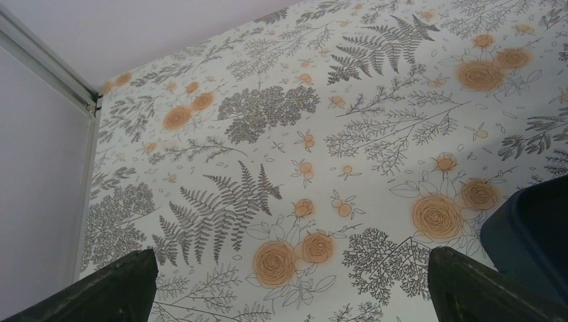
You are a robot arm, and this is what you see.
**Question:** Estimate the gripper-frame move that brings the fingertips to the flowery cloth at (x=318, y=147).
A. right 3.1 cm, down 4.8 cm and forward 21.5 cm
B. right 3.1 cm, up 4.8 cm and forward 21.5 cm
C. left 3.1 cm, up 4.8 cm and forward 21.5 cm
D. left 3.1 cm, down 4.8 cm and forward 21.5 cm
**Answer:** A. right 3.1 cm, down 4.8 cm and forward 21.5 cm

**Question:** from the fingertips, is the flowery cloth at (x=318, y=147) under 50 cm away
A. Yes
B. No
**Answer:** A. Yes

